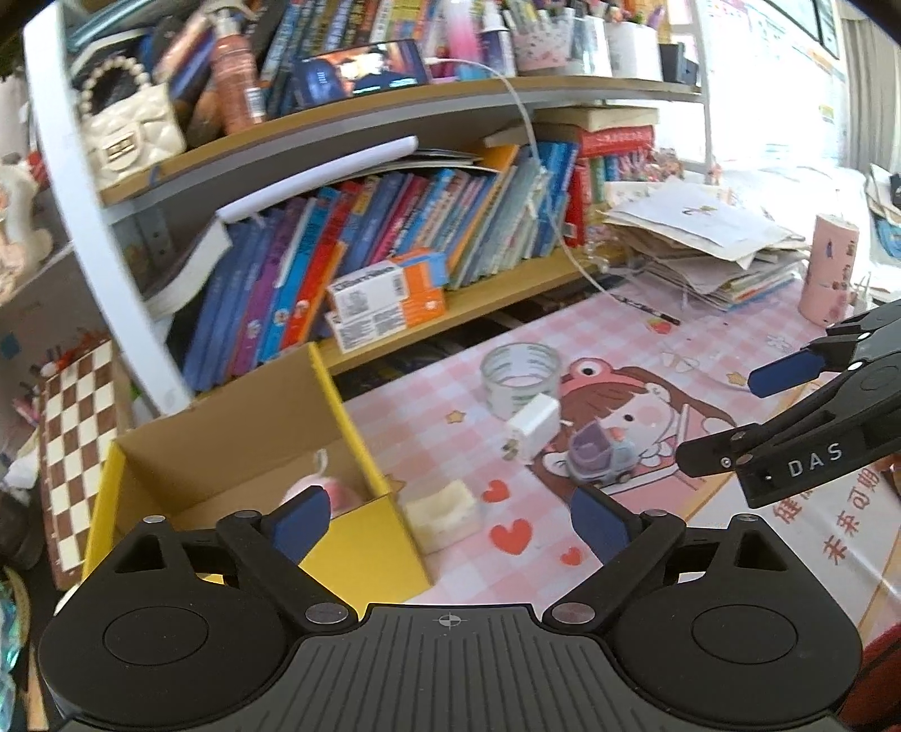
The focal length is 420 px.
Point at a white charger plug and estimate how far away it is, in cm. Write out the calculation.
Position in the image: (532, 431)
Endpoints: (512, 448), (559, 401)
Span in the image = √((559 − 512)² + (448 − 401)²) = 66 px
Physical span ≈ 5.9 cm
Depth = focal length × physical span ÷ span in the image = 420 × 5.9 ÷ 66 = 37.5 cm
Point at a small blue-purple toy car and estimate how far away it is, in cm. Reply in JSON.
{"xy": [596, 459], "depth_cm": 31.3}
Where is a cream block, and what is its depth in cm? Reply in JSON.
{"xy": [444, 516], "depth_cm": 29.5}
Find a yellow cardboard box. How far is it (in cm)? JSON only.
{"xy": [366, 540], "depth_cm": 22.6}
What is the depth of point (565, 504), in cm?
32.6
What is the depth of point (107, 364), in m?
0.37
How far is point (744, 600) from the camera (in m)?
0.05
